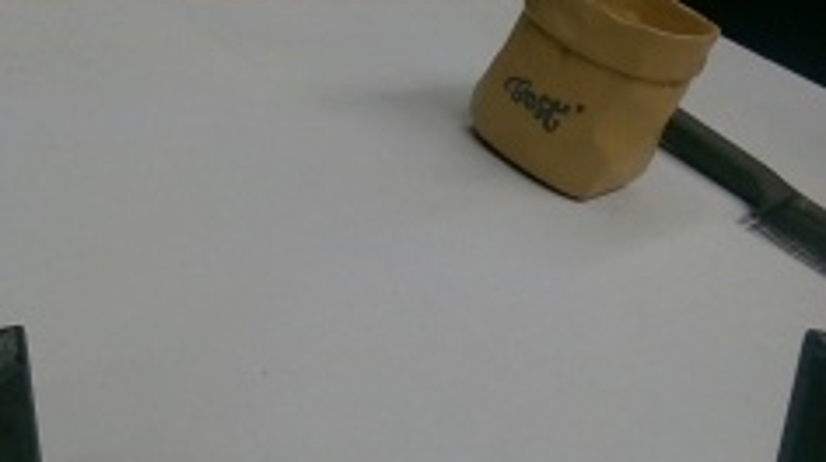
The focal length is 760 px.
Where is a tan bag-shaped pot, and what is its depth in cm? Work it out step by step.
Position in the image: (600, 61)
Edge pixels: (509, 36), (662, 121)
Apparent span = sqrt((662 - 509)^2 + (121 - 36)^2) = 175 px
Real span: about 7.3 cm
Distance from the camera = focal length * real span / apparent span = 760 * 7.3 / 175 = 31.7 cm
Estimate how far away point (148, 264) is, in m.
0.23
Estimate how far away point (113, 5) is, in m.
0.37
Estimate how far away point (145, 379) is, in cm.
19.5
